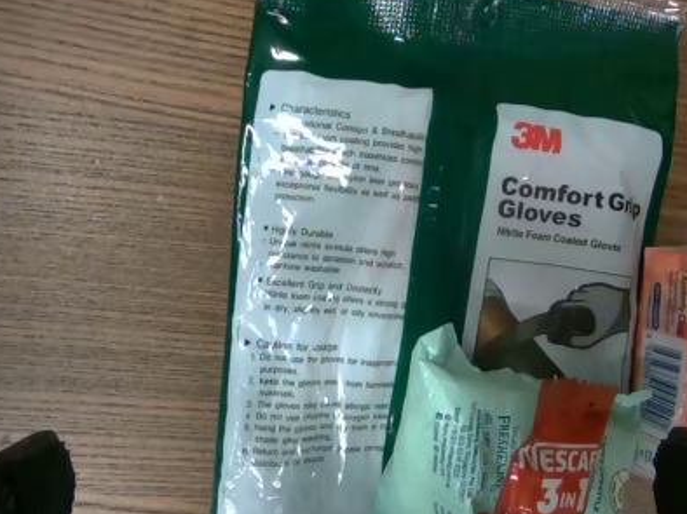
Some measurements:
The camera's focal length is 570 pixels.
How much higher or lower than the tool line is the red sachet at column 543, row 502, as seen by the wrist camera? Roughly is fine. 4 centimetres down
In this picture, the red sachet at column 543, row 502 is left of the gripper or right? Right
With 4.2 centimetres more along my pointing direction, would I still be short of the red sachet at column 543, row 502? No
